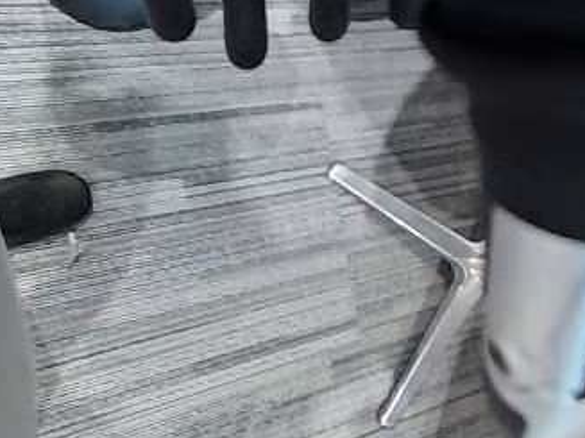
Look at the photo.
[request] Let me know the depth of the spot at pixel (326, 52).
[reply] 662 millimetres
[request] Let me know the depth of the spot at pixel (253, 177).
[reply] 624 millimetres
[request] Let me know the depth of the spot at pixel (233, 42).
[reply] 166 millimetres
[request] Let me know the depth of the spot at pixel (117, 376).
[reply] 570 millimetres
[request] Let me know the depth of the spot at pixel (451, 247).
[reply] 672 millimetres
[request] Let me know the depth of the spot at pixel (330, 260).
[reply] 667 millimetres
[request] depth from camera for the spot at pixel (217, 68)
[reply] 603 millimetres
